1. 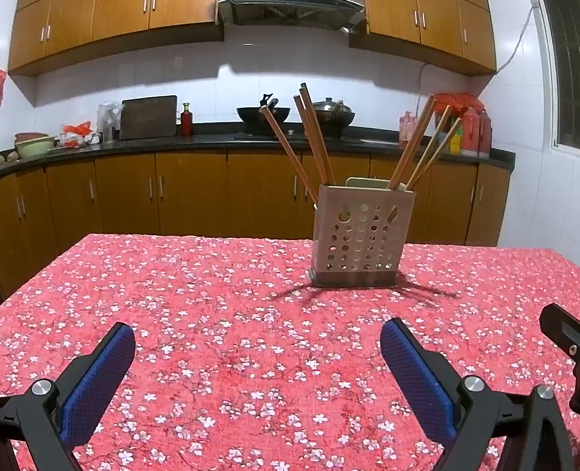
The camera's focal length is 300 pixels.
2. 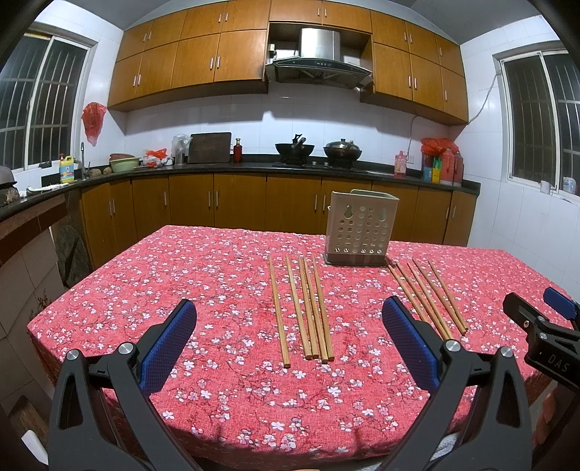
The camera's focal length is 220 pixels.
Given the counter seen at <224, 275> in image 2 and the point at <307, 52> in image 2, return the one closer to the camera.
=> the counter seen at <224, 275> in image 2
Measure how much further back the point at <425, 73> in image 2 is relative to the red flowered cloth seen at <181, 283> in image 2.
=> roughly 104.7 cm
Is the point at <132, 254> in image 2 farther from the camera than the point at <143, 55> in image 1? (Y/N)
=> N
